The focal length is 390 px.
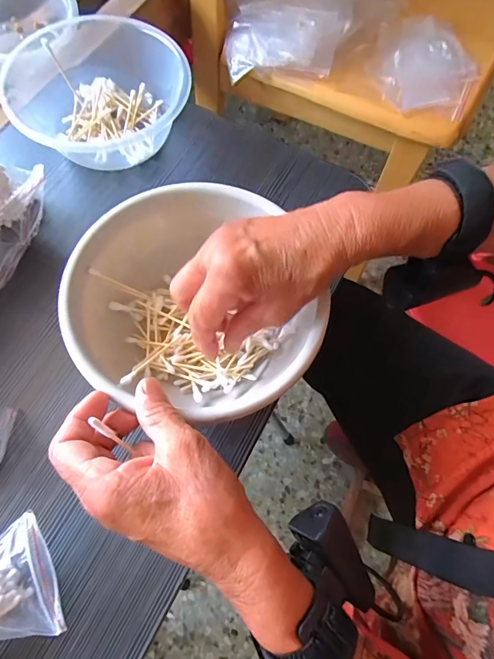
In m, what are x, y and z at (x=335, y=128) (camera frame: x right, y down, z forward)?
(0.137, -0.304, 0.635)

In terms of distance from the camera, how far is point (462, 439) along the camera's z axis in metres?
0.356

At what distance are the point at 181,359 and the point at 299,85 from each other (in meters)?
0.481

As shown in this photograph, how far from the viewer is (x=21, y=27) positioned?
56.0 centimetres

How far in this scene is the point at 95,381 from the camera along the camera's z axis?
0.261m

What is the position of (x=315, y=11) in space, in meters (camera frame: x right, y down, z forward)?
(0.094, -0.423, 0.570)

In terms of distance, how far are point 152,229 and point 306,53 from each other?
0.404 metres

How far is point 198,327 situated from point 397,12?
66.6cm

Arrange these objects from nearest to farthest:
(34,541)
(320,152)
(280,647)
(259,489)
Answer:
(280,647) → (34,541) → (259,489) → (320,152)

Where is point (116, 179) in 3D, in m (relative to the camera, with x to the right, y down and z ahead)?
(-0.132, -0.149, 0.416)

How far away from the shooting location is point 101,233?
0.311m

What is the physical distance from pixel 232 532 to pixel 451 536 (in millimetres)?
213

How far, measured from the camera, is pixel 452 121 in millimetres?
549

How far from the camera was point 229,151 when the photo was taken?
428 millimetres

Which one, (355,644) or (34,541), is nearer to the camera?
(355,644)

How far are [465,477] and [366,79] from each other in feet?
1.805

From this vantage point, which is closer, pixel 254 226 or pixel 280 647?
pixel 280 647

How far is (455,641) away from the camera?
26.1 cm

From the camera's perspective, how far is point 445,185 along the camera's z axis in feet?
0.862

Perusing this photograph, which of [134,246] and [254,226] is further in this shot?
[134,246]

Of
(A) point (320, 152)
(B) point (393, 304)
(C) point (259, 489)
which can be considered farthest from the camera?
(A) point (320, 152)

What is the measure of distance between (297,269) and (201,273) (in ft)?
0.212

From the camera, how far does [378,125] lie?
22.83 inches
